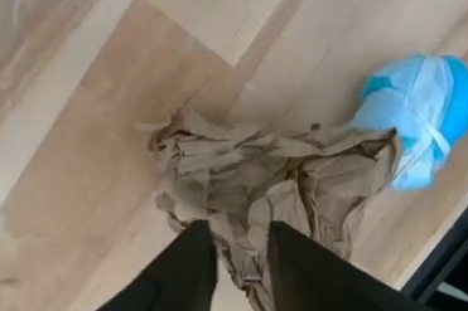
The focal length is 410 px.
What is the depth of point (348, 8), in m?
0.160
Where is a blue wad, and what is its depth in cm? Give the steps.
Pixel: (424, 115)
Endpoints: (366, 79), (454, 144)
Size in pixels = sqrt((454 - 366)^2 + (144 - 79)^2) = 109 px
Real size: about 4.1 cm
Depth = focal length * real size / size in pixels = 410 * 4.1 / 109 = 15.4 cm
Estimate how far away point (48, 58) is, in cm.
14.1
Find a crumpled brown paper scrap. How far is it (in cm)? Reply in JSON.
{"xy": [259, 178], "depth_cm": 13.8}
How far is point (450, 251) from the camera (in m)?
0.209
